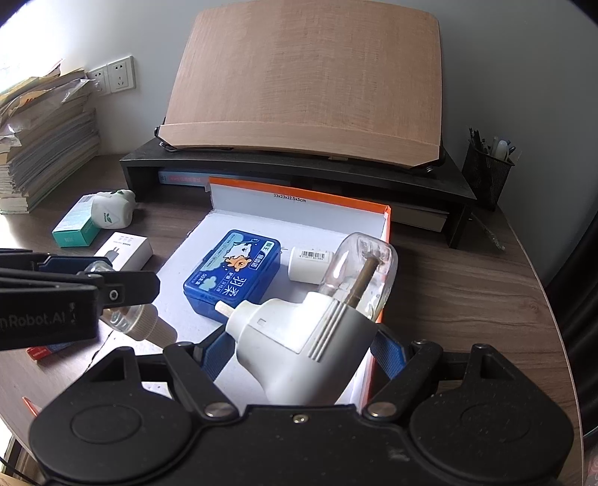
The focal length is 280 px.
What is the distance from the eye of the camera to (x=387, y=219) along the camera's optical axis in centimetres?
27.6

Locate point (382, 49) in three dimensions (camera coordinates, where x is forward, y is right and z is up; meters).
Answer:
(0.283, 0.110, 0.285)

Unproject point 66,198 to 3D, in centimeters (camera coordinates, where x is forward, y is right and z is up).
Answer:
(41.4, -48.5, 13.2)

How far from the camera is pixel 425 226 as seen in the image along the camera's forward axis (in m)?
0.341

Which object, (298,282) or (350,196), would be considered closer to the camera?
(298,282)

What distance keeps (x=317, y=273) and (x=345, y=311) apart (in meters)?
0.146

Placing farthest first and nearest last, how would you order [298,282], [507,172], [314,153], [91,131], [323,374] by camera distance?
[91,131] → [507,172] → [314,153] → [298,282] → [323,374]

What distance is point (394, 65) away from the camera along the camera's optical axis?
0.285m

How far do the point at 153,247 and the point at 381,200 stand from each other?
0.938 ft

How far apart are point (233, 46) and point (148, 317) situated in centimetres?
38.9

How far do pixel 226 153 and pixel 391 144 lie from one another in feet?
0.664

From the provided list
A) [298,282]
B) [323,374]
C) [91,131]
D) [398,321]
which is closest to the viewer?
[323,374]

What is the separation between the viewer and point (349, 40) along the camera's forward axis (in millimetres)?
288

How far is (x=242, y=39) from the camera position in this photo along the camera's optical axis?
1.013 feet

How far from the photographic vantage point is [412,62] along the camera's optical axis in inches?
11.02

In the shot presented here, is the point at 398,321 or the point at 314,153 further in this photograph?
the point at 314,153

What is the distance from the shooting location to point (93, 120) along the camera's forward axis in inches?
20.15

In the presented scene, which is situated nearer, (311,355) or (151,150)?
(311,355)

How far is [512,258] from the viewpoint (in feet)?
1.027

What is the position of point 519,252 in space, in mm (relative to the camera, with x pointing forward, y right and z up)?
(326, 330, 15)

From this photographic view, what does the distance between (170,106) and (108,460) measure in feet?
1.452

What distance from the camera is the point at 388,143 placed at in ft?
0.959

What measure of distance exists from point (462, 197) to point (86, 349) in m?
0.428
